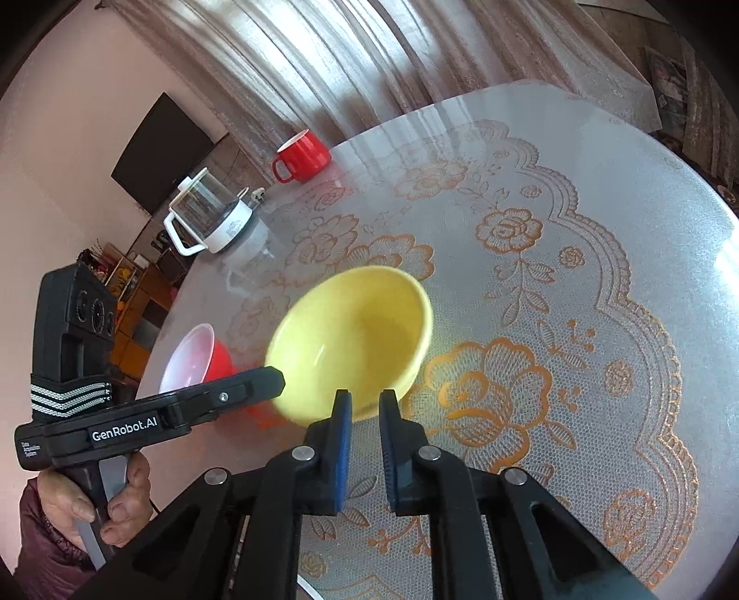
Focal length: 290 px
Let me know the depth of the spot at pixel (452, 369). 6.7 in.
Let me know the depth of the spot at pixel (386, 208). 12.0 in.
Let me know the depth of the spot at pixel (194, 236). 20.2 in.
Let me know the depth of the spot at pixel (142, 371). 84.1 in.
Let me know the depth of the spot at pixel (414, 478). 2.8 in.
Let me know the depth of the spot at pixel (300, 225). 15.7 in.
